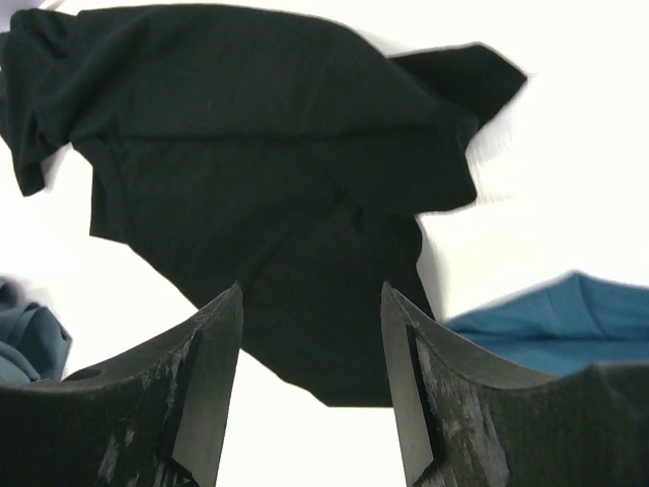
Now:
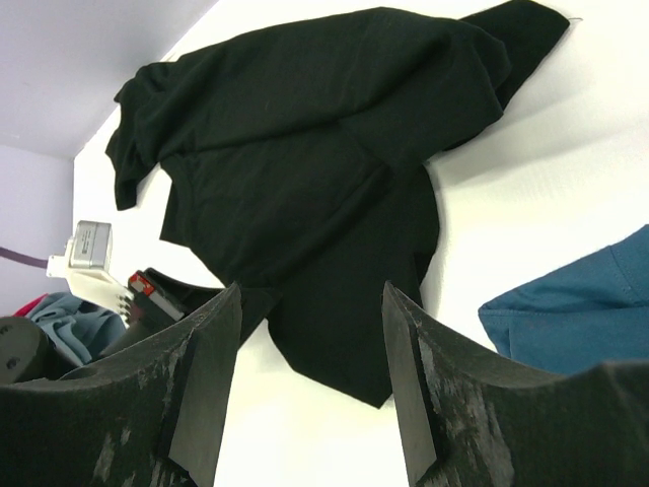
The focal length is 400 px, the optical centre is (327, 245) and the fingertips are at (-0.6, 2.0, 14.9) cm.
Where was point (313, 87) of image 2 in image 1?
[268, 99]
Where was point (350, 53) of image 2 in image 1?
[311, 73]
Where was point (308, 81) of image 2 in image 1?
[261, 90]
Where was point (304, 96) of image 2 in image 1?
[257, 106]
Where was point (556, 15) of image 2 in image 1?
[514, 70]
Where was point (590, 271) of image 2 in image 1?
[530, 307]
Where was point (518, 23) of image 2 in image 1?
[482, 73]
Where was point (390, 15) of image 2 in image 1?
[361, 52]
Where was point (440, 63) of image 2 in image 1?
[421, 135]
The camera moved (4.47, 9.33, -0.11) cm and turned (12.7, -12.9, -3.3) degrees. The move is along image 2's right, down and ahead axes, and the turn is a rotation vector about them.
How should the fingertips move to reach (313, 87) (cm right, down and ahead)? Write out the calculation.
Same point in image 1: (268, 99)
Lens distortion: small
Corrected for the turn = (268, 99) rotated by (-12.7, 12.9, 3.3) degrees = (365, 194)
Shift in y = 194 - 87 = 107 px
Pixels from centre = 194 - 245 = -51 px
Depth = (focal length · move down - pixels from centre · move ahead) / shift = (400 · 9.33 - (-51) · (-0.11)) / 107 = (3732 - 5.61) / 107 = 3726.39 / 107 = 34.8 cm
Right of the camera = (x - centre x) · depth / focal length = (313 - 327) · 34.8 / 400 = -1.2 cm
Down from the camera = (y - centre y) · depth / focal length = (87 - 245) · 34.8 / 400 = -13.7 cm
Offset = (right, down, depth) - fingertips = (-1.2, -13.7, 34.8) - (-0.6, 2.0, 14.9) = (-0.6, -15.7, 19.9) cm
If I closed now, would that point be between the fingertips? no
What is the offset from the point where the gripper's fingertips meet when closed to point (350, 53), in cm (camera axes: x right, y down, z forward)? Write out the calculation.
Same point in image 1: (311, 73)
Lens distortion: small
Corrected for the turn = (311, 73) rotated by (-12.7, 12.9, 3.3) degrees = (407, 170)
Shift in y = 170 - 53 = 117 px
Pixels from centre = 170 - 245 = -75 px
Depth = (focal length · move down - pixels from centre · move ahead) / shift = (400 · 9.33 - (-75) · (-0.11)) / 117 = (3732 - 8.25) / 117 = 3723.75 / 117 = 31.8 cm
Right of the camera = (x - centre x) · depth / focal length = (350 - 327) · 31.8 / 400 = 1.8 cm
Down from the camera = (y - centre y) · depth / focal length = (53 - 245) · 31.8 / 400 = -15.3 cm
Offset = (right, down, depth) - fingertips = (1.8, -15.3, 31.8) - (-0.6, 2.0, 14.9) = (2.4, -17.3, 16.9) cm
If I closed now, would that point be between the fingertips? no
